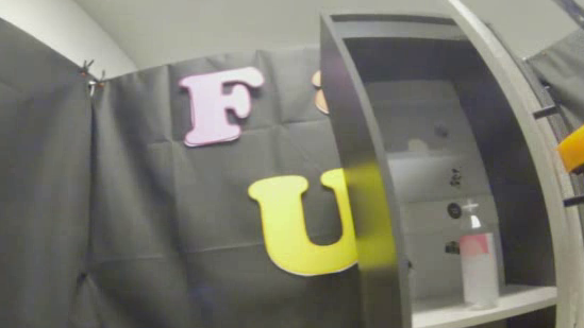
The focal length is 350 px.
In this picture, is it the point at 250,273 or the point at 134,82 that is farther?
the point at 134,82

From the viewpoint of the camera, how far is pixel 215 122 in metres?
1.105

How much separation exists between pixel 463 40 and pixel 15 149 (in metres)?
1.148

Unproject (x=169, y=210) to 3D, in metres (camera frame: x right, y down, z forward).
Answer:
(-0.360, 0.150, 0.947)

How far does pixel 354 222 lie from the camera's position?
78.1 centimetres

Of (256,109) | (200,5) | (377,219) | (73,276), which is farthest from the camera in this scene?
(200,5)

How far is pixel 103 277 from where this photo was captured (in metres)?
0.832

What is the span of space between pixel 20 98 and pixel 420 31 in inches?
41.95

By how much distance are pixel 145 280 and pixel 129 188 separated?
0.336 m

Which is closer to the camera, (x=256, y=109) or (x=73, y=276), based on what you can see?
(x=73, y=276)

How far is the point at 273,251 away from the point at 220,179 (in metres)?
0.294

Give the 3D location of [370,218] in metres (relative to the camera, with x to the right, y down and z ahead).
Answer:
(0.148, 0.107, 0.613)

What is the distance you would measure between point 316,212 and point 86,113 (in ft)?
3.083

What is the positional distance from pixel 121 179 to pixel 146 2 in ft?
6.147

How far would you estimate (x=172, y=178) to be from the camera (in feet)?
3.274

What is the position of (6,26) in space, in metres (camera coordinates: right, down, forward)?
(-0.838, -0.608, 0.732)

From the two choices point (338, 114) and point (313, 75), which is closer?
point (338, 114)

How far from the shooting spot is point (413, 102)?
3.036 feet

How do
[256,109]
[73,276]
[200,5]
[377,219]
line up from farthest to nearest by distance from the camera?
[200,5], [256,109], [73,276], [377,219]

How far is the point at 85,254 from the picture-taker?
0.857 metres

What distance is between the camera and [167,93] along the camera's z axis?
45.60 inches

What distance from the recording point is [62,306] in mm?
665

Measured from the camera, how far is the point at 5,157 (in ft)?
2.137
